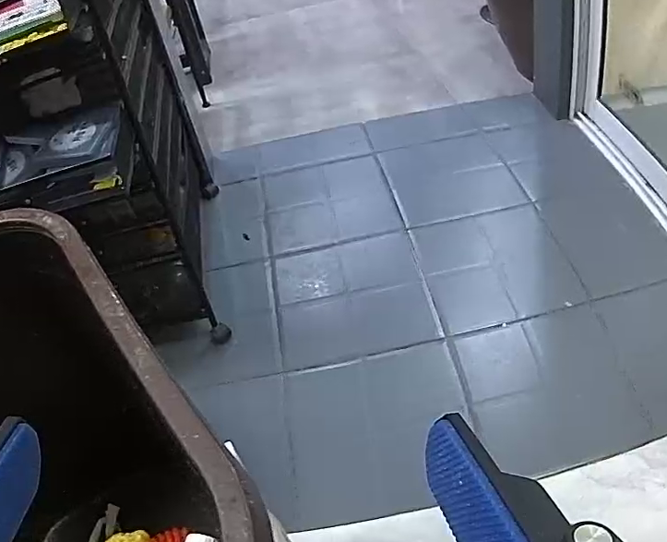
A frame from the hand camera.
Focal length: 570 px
Report the depth value at the brown trash bin at <222, 511>. A rough figure will do. -> 170 mm.
Report the depth difference of the point at <527, 86> with respect to the point at <641, 212>. A rough figure will do. -> 658 mm.
What distance separates the brown trash bin at <222, 511> from the point at <527, 86>? A rough figure will do. -> 1919 mm.
